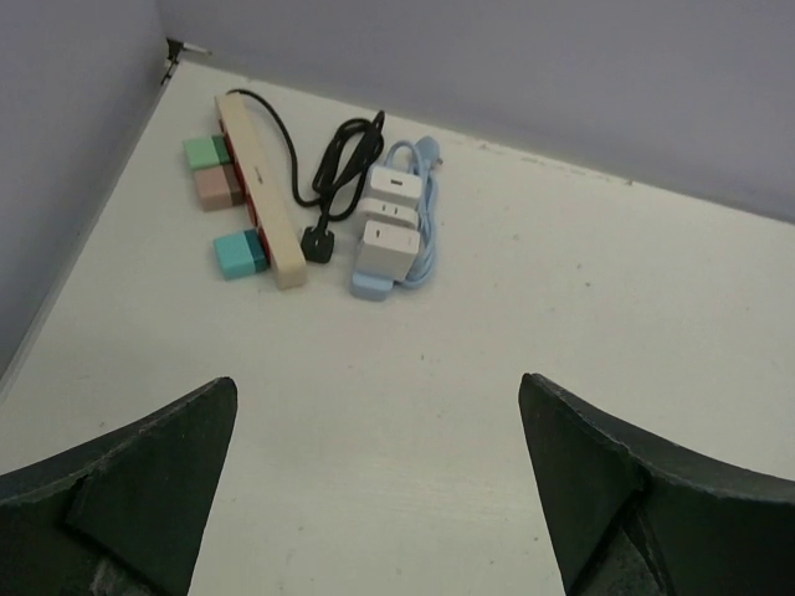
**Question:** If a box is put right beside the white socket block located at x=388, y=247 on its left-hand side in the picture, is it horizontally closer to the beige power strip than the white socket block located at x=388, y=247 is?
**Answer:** yes

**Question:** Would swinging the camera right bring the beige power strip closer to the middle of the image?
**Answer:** no

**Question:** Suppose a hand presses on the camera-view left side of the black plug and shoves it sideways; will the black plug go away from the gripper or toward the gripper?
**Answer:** toward the gripper

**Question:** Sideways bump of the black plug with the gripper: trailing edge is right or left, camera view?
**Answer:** right

